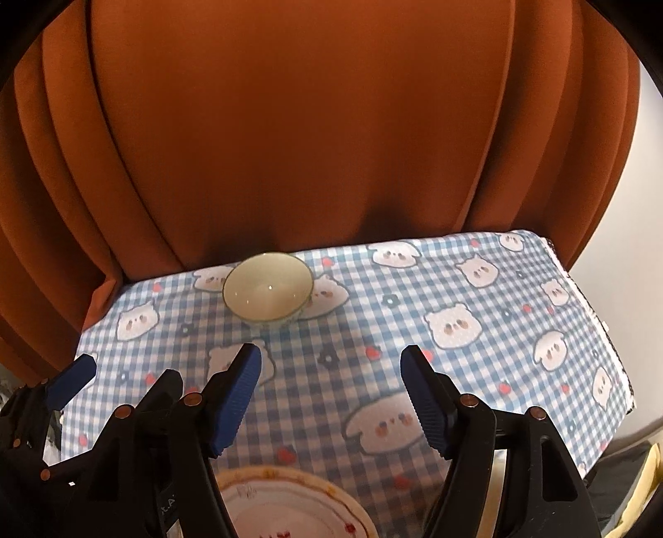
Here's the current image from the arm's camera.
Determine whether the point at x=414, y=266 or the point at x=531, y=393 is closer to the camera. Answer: the point at x=531, y=393
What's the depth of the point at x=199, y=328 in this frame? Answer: 358 mm
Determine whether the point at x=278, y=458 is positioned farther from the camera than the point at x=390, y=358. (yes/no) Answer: no
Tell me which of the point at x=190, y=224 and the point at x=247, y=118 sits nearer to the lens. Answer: the point at x=247, y=118
